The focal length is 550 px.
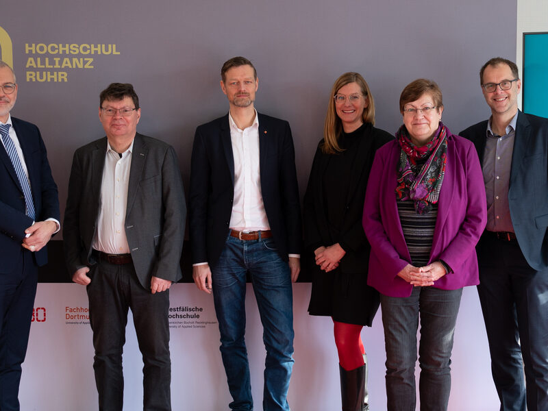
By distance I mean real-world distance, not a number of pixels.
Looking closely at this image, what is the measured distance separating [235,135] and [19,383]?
1.86 m

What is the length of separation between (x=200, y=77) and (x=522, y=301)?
2.22 meters

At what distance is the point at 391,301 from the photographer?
8.39 feet

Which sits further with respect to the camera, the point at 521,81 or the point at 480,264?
the point at 521,81

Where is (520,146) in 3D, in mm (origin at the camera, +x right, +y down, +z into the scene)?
(1242, -296, 2669)

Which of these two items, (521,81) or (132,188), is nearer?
(132,188)

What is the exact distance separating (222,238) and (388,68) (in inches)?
56.3

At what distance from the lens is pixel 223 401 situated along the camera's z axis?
347 cm

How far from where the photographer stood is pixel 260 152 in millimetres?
2997

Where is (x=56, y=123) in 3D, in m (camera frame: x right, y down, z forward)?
(-1.31, -0.50, 3.43)

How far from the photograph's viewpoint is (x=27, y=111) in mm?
3442

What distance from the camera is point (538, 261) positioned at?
2632mm

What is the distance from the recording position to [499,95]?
2687 millimetres

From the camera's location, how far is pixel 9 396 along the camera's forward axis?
2.97 m

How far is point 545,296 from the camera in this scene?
8.72 feet

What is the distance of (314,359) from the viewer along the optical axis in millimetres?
3389

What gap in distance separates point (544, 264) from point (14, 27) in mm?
3303

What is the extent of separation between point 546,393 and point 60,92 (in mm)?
3211

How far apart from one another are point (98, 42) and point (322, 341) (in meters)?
2.27

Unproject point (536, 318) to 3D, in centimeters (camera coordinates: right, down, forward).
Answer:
(132, 57, 265)
